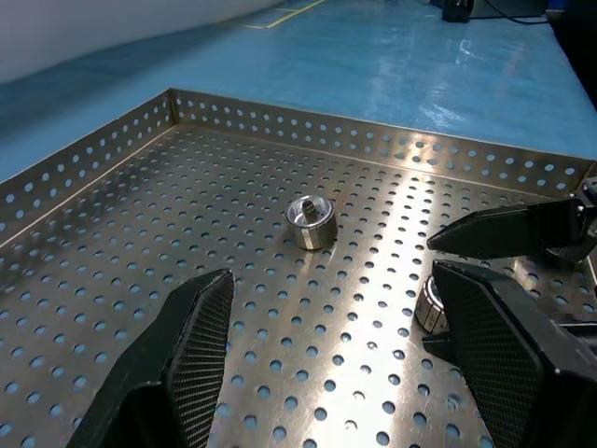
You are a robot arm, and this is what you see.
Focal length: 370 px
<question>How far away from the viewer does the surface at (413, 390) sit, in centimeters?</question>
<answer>Approximately 19.0 centimeters.</answer>
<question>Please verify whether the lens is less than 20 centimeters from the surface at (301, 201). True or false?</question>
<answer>False.</answer>
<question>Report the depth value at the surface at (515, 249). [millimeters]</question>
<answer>About 204 millimeters from the camera.</answer>
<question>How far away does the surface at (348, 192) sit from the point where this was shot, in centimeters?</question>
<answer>31.5 centimeters, roughly.</answer>
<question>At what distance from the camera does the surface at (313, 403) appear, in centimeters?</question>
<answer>The camera is 18.4 centimeters from the surface at (313, 403).</answer>
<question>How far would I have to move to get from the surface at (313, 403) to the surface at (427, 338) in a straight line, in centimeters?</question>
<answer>I'd say 7.4 centimeters.</answer>
